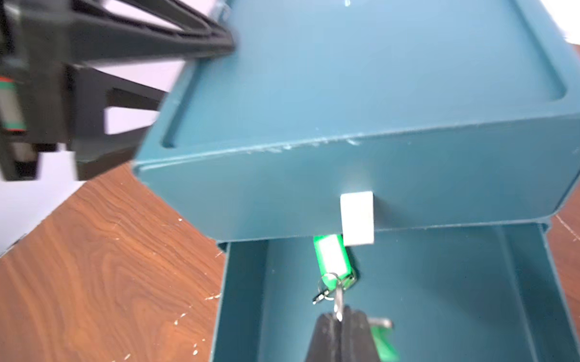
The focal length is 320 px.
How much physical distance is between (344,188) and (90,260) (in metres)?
0.425

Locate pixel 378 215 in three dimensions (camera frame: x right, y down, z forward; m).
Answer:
(0.040, 0.014, 0.145)

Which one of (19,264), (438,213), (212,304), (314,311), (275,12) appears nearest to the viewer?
(438,213)

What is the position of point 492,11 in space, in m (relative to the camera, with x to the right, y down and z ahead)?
(0.094, -0.073, 0.135)

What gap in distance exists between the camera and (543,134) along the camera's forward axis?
0.327 feet

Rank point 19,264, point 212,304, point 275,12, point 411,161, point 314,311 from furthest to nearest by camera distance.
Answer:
point 19,264 → point 212,304 → point 314,311 → point 275,12 → point 411,161

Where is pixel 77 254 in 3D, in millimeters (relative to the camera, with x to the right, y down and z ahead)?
(-272, 85, 458)

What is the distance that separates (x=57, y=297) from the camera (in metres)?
0.427

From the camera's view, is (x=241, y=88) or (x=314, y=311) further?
(x=314, y=311)

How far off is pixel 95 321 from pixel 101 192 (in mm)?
187

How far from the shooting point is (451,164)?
4.51 inches

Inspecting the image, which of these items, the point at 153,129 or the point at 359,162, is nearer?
the point at 359,162

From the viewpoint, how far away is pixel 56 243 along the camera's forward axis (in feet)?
1.570

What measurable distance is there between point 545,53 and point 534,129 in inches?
1.35

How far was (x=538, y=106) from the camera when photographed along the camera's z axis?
0.096m

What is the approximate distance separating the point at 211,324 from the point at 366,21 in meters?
0.310

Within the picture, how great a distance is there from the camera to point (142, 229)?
0.452 meters

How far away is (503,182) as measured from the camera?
0.390 feet

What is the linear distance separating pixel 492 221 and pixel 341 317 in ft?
0.312

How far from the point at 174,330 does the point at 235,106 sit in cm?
28.9

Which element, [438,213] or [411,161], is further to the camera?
[438,213]

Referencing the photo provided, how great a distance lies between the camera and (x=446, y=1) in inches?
5.86

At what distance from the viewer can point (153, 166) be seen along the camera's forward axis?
0.447 ft
